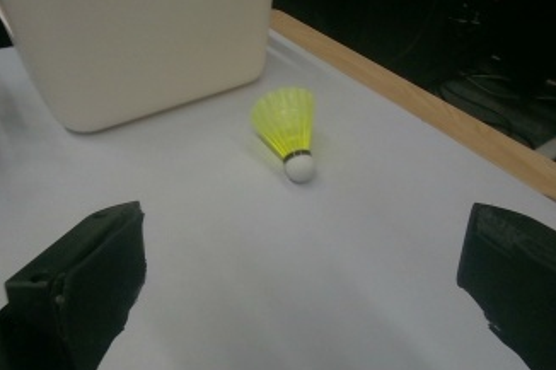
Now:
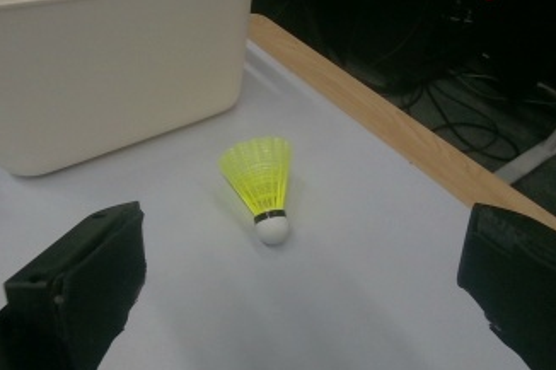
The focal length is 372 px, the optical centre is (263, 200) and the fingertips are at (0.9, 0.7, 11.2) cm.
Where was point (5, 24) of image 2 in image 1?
out of view
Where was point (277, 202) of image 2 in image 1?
[303, 143]
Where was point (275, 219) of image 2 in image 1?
[302, 157]
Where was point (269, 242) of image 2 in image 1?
[296, 180]
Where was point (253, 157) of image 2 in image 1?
[281, 105]
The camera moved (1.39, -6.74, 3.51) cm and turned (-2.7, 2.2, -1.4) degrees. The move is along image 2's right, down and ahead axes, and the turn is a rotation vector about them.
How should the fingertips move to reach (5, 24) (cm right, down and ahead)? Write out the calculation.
Match in image 1: out of view, so can't triangulate
Depth by eye ≈ 22.3 cm
Right of the camera ≈ -15.6 cm
Down from the camera ≈ -10.7 cm
From the fingertips = (right, down, depth) - fingertips = (-15.6, -10.7, 22.3) - (0.9, 0.7, 11.2) = (-16.5, -11.4, 11.1) cm
If I closed now, would that point be between the fingertips? no
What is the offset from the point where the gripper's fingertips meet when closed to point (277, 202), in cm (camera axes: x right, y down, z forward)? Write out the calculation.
Match in image 1: (303, 143)
Lens distortion: small
With the camera's turn undone = (303, 143) rotated by (2.7, -2.2, 1.4) degrees = (290, 126)
Parallax in y = 126 - 202 = -76 px
Pixels from centre = 126 - 200 = -74 px
Depth = (focal length × move down - pixels from centre × move ahead) / parallax = (372 × (-6.74) - (-74) × 3.51) / (-76) = (-2507.28 - (-259.74)) / (-76) = -2247.54 / (-76) = 29.6 cm
Right of the camera = (x - centre x) × depth / focal length = (277 - 263) × 29.6 / 372 = 1.1 cm
Down from the camera = (y - centre y) × depth / focal length = (202 - 200) × 29.6 / 372 = 0.2 cm
From the fingertips = (right, down, depth) - fingertips = (1.1, 0.2, 29.6) - (0.9, 0.7, 11.2) = (0.2, -0.5, 18.4) cm
If I closed now, would that point be between the fingertips? no
